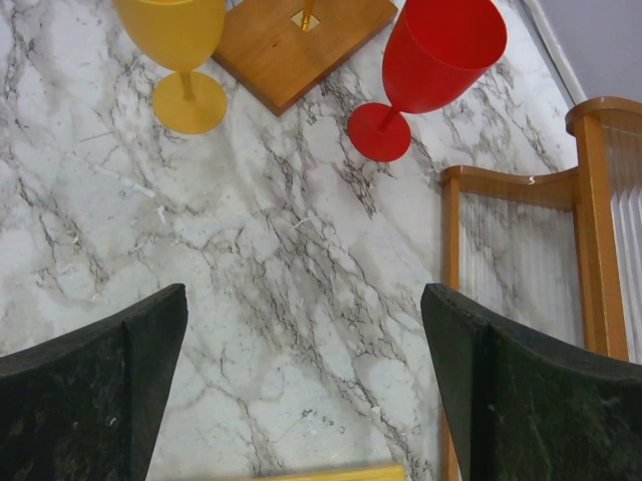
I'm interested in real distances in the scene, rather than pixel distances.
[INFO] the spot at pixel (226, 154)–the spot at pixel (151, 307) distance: 31.0 centimetres
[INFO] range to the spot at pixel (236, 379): 35.0 centimetres
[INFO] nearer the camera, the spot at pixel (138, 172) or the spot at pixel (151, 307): The spot at pixel (151, 307)
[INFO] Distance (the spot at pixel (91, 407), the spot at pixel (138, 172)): 33.8 centimetres
